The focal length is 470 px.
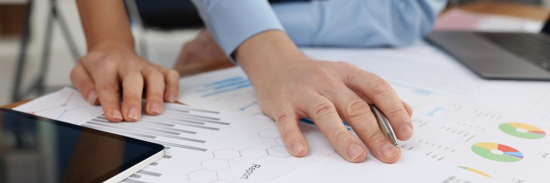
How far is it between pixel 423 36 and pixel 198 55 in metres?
0.49

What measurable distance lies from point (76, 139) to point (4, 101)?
79.3 inches

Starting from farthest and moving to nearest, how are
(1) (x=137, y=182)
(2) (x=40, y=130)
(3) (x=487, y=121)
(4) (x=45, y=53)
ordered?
(4) (x=45, y=53), (3) (x=487, y=121), (2) (x=40, y=130), (1) (x=137, y=182)

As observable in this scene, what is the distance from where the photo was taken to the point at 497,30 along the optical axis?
3.75 feet

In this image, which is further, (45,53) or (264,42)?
(45,53)

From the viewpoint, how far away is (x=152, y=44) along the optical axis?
326cm

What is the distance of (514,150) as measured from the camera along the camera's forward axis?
47 cm

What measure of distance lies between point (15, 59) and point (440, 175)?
10.5 feet

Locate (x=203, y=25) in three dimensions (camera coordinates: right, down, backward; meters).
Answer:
(-0.35, -0.32, -2.29)

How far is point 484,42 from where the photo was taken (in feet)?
3.12

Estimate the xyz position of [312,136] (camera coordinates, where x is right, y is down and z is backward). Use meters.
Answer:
(0.04, 0.05, -0.50)

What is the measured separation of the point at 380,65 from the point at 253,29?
27cm

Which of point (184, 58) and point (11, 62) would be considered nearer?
point (184, 58)

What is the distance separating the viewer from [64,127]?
47 cm

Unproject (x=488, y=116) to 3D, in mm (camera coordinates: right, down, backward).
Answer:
(261, 31, -571)

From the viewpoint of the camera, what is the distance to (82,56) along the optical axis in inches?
26.5

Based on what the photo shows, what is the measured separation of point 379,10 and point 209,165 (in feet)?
2.07

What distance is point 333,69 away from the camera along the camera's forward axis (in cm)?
56

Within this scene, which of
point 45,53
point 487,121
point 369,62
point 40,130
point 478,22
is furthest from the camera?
point 45,53

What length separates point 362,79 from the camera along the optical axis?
0.52m

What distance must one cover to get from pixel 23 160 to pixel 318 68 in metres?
0.33

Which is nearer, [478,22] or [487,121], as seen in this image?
[487,121]

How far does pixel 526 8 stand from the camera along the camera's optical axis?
1466 mm
